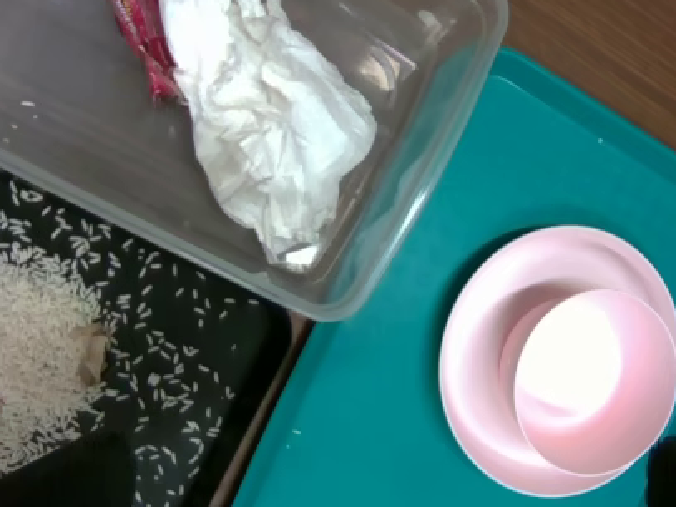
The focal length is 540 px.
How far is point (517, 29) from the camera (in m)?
0.376
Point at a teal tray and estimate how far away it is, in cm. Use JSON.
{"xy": [364, 489], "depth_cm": 35.9}
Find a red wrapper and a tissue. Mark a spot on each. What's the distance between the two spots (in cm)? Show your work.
Red wrapper: pixel (146, 45), depth ≈ 27.8 cm
Tissue: pixel (283, 120), depth ≈ 30.1 cm
Gap across the image ≈ 7.4 cm
Depth gap = 30.1 − 27.8 = 2.3 cm
Total distance = √(gap across the image² + depth gap²) = √(7.4² + 2.3²) = 7.7 cm
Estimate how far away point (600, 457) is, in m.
0.367
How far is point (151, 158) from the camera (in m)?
0.316
